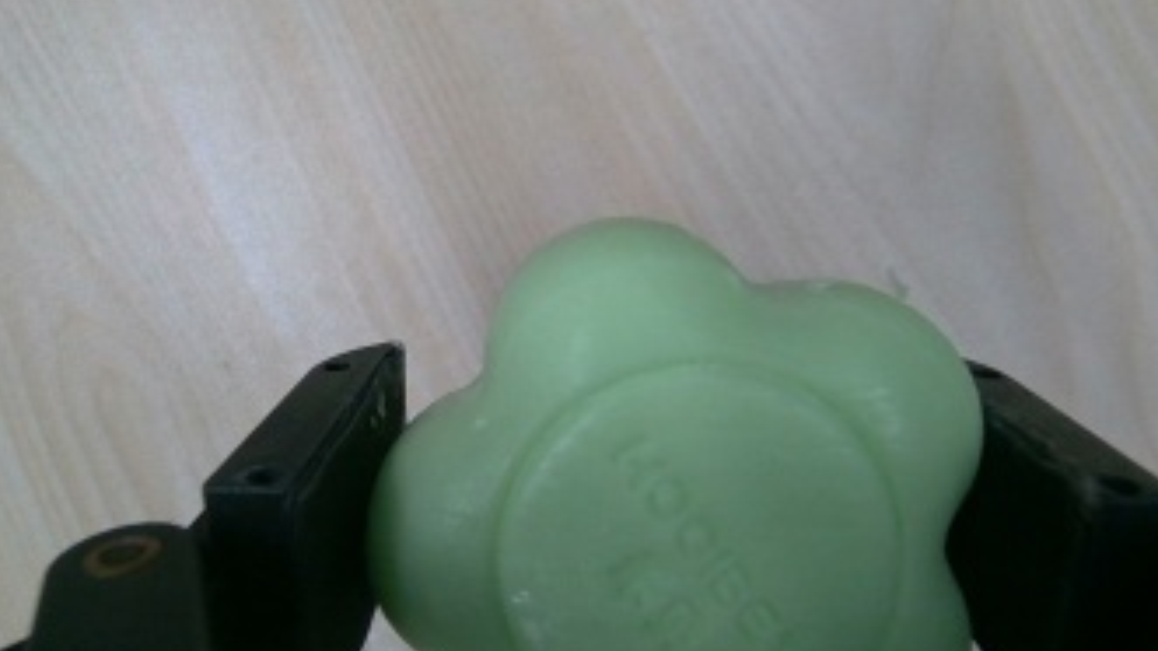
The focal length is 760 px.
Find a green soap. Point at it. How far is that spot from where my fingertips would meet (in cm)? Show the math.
Where the fingertips would meet: at (632, 379), depth ≈ 11.2 cm
Green soap: at (662, 505), depth ≈ 6.7 cm
Forward = object depth - fingertip depth = 6.7 - 11.2 = -4.5 cm
Right of the fingertips ≈ -0.1 cm
Down from the fingertips ≈ 0.8 cm
Total distance = √(forward² + right² + down²) = √((-4.5)² + (-0.1)² + 0.8²) = 4.6 cm
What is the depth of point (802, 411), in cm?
6.7
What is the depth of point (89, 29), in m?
0.15
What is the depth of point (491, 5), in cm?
15.1
